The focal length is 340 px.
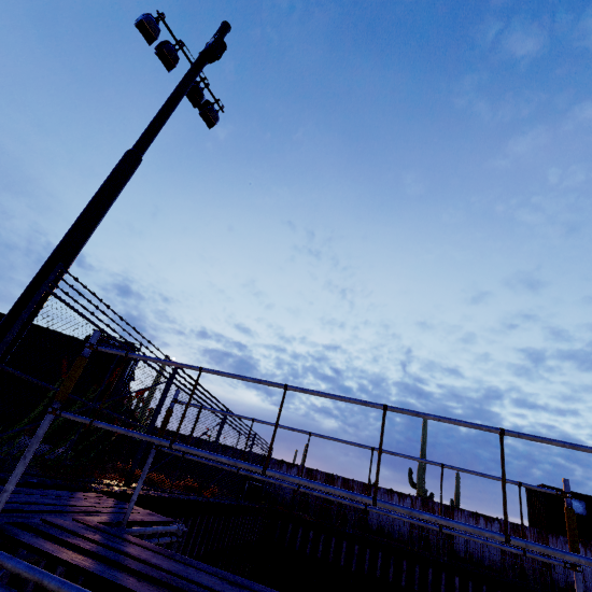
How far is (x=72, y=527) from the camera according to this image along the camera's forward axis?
2614mm

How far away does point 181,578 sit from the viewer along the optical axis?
90.4 inches

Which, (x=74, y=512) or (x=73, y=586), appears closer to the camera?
(x=73, y=586)

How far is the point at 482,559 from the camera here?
16.1m

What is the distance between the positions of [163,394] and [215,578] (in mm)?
5749

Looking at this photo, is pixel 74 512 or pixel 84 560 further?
pixel 74 512

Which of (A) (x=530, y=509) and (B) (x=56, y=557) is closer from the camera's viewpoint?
(B) (x=56, y=557)

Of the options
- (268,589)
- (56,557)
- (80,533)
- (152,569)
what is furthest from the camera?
(268,589)

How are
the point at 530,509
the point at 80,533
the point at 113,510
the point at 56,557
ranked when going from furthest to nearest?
the point at 530,509 → the point at 113,510 → the point at 80,533 → the point at 56,557

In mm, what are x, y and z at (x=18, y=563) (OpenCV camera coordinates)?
(-1570, 1519, 1859)

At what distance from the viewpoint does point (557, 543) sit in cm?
1607

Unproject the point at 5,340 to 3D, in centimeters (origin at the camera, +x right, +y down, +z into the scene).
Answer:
(-368, 58, 421)

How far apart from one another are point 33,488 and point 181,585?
11.0ft

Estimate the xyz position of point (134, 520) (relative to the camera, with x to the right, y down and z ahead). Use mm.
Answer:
(-1835, 2548, 3773)

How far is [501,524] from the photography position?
54.7 ft

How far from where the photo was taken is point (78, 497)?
4.11 m

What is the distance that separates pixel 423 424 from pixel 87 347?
32.1 m

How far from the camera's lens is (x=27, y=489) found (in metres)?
3.76

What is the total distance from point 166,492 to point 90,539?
6765 mm

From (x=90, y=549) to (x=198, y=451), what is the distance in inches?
46.6

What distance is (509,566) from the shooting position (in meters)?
15.8

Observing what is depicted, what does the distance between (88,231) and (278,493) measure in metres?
17.6

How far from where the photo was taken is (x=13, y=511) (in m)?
2.72
